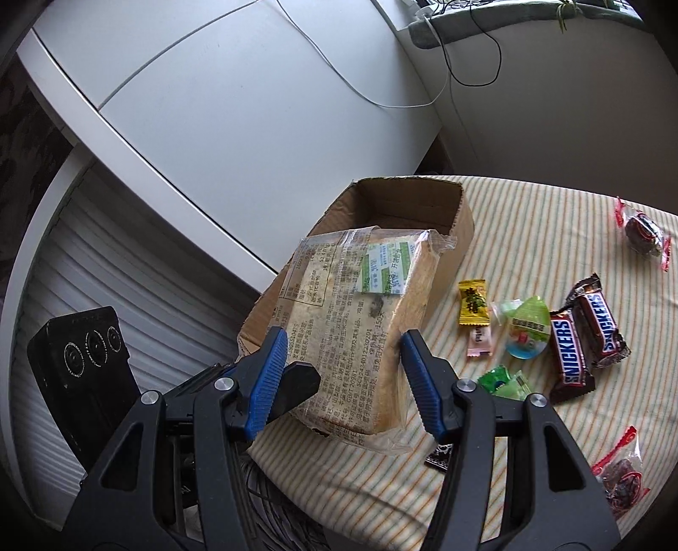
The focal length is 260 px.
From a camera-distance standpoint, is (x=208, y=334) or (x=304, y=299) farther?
(x=208, y=334)

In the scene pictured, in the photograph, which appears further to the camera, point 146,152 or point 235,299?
point 235,299

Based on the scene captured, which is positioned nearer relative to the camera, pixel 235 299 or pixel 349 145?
pixel 349 145

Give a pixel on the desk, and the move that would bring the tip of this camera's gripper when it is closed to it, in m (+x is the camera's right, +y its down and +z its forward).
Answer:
(530, 237), offset (0.194, -0.067, 0.086)

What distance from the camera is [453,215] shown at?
0.264 meters

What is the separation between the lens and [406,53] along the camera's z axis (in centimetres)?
48.8

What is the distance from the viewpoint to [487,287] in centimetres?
22.0

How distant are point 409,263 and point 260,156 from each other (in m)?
0.316

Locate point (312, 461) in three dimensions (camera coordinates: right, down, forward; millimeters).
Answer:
(-27, 192, 206)

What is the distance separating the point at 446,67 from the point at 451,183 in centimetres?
49.1

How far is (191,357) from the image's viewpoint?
456 mm

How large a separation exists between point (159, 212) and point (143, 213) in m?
0.139

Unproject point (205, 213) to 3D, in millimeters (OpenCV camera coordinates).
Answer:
(-180, -72, 313)

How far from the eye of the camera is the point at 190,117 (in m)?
0.261

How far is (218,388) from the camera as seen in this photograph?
0.070 meters

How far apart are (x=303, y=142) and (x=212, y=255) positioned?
226mm

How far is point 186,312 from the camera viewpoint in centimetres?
43.9

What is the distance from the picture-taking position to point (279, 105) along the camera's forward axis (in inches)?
13.46
